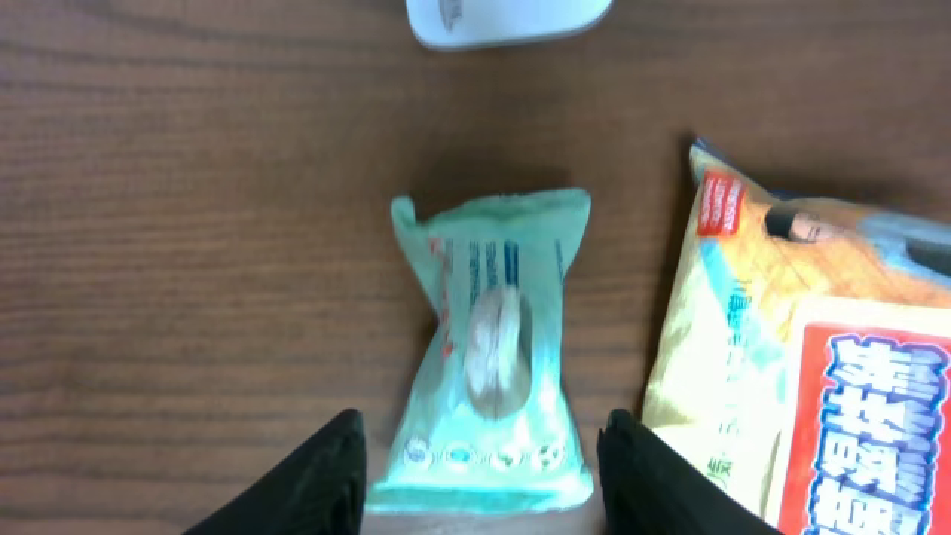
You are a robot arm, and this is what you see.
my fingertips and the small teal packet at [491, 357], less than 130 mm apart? yes
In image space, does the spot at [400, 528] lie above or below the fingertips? below
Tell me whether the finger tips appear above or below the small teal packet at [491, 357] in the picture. below
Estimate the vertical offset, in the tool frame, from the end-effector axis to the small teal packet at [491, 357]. down: 24 mm
